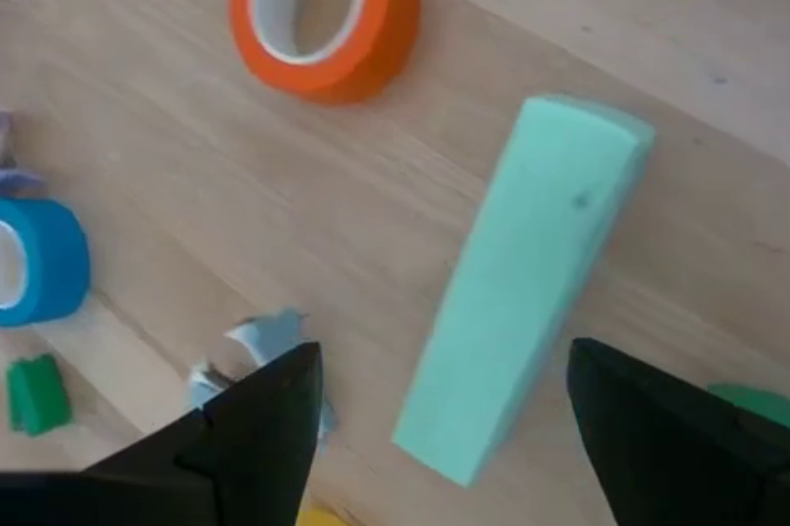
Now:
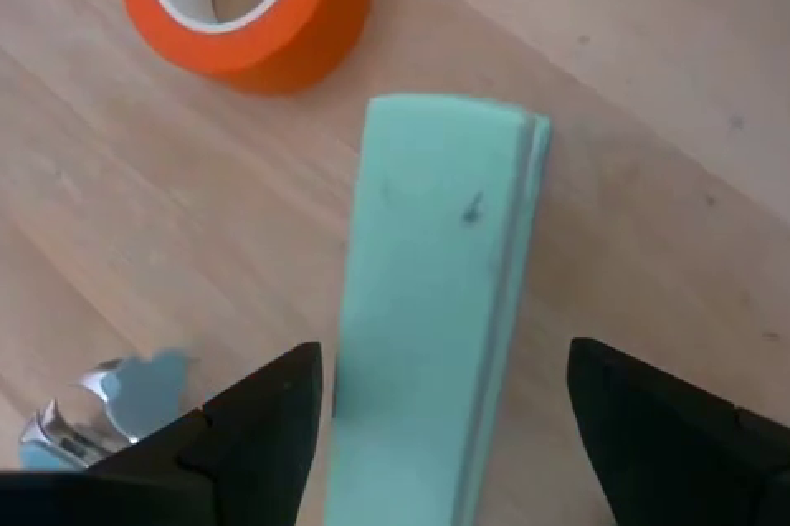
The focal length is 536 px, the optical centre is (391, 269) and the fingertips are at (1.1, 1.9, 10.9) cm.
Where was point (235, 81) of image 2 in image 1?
[320, 97]
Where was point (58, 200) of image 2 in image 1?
[194, 208]
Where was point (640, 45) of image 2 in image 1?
[634, 29]
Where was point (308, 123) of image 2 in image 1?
[379, 122]
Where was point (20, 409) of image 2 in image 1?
[178, 370]
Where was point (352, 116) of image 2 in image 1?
[413, 113]
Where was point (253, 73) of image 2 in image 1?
[333, 89]
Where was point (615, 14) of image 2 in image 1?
[612, 7]
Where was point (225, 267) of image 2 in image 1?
[324, 241]
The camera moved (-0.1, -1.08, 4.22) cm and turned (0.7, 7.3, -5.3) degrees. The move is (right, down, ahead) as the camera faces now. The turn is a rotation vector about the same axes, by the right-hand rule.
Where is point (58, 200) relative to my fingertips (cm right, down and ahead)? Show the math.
In image 1: (194, 208)
Lens distortion: small
With the camera's turn undone = (194, 208) rotated by (-0.7, -7.3, 5.3) degrees = (119, 189)
Parallax in x = 119 − 58 = 61 px
Pixels from centre = 119 − 391 = -272 px
Depth = (focal length × move right − pixels from centre × move ahead) / parallax = (536 × (-0.1) − (-272) × 4.22) / 61 = (-53.6 − (-1147.84)) / 61 = 1094.24 / 61 = 17.9 cm
Right of the camera = (x − centre x) × depth / focal length = (58 − 391) × 17.9 / 536 = -11.1 cm
Down from the camera = (y − centre y) × depth / focal length = (200 − 269) × 17.9 / 536 = -2.3 cm
From the fingertips = (right, down, depth) − fingertips = (-11.1, -2.3, 17.9) − (1.1, 1.9, 10.9) = (-12.2, -4.2, 7.0) cm
Is that point where the fingertips would close? no
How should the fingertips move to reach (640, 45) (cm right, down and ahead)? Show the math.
In image 1: (634, 29)
Lens distortion: small
With the camera's turn undone = (634, 29) rotated by (-0.7, -7.3, 5.3) degrees = (574, 68)
Parallax in x = 574 − 640 = -66 px
Pixels from centre = 574 − 391 = 183 px
Depth = (focal length × move right − pixels from centre × move ahead) / parallax = (536 × (-0.1) − 183 × 4.22) / (-66) = (-53.6 − 772.26) / (-66) = -825.86 / (-66) = 12.5 cm
Right of the camera = (x − centre x) × depth / focal length = (640 − 391) × 12.5 / 536 = 5.8 cm
Down from the camera = (y − centre y) × depth / focal length = (45 − 269) × 12.5 / 536 = -5.2 cm
From the fingertips = (right, down, depth) − fingertips = (5.8, -5.2, 12.5) − (1.1, 1.9, 10.9) = (4.7, -7.1, 1.6) cm
Is that point where the fingertips would close? no
